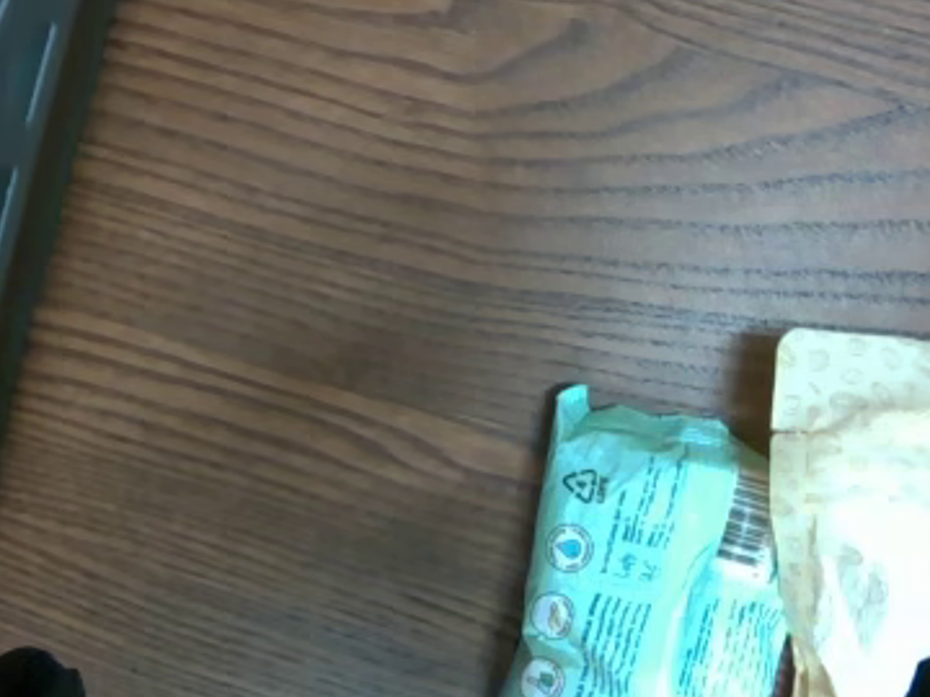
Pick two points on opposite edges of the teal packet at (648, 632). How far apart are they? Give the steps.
Physical span ≈ 7.0 cm
Edge pixels: (524, 609), (776, 657)
Span in the image = √((776 - 524)² + (657 - 609)²) = 257 px
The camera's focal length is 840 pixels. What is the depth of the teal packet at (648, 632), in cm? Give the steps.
Depth = focal length · physical span / span in the image = 840 · 7.0 / 257 = 22.9 cm
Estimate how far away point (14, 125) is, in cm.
20.1
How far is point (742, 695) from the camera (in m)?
0.227
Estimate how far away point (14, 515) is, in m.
0.263
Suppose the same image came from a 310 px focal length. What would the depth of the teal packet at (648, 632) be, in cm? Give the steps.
Depth = focal length · physical span / span in the image = 310 · 7.0 / 257 = 8.4 cm
